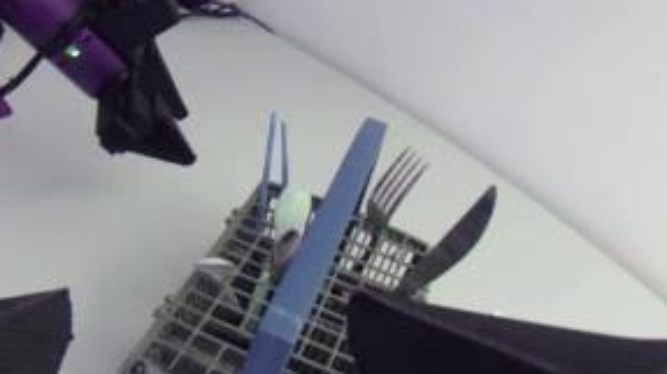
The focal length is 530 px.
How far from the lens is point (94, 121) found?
63.8 cm

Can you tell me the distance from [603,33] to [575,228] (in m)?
0.283

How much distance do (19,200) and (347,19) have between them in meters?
0.638

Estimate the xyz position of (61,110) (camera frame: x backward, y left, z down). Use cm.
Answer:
(-63.8, 36.2, -10.4)

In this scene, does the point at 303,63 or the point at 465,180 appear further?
the point at 303,63

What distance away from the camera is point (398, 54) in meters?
0.865

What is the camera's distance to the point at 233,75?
834 millimetres

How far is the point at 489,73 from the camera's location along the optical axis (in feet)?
2.523

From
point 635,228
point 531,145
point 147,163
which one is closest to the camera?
point 147,163

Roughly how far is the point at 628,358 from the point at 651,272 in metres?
0.762

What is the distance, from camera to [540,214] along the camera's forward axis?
0.733 metres

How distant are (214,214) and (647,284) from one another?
0.623 metres

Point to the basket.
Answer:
(273, 354)

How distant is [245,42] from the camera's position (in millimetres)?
954

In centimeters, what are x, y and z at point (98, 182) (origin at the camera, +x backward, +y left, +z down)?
(-54.7, 25.9, -0.4)

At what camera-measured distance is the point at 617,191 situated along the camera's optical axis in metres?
0.684

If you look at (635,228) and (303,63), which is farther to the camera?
(303,63)

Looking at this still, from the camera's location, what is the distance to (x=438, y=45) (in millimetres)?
811
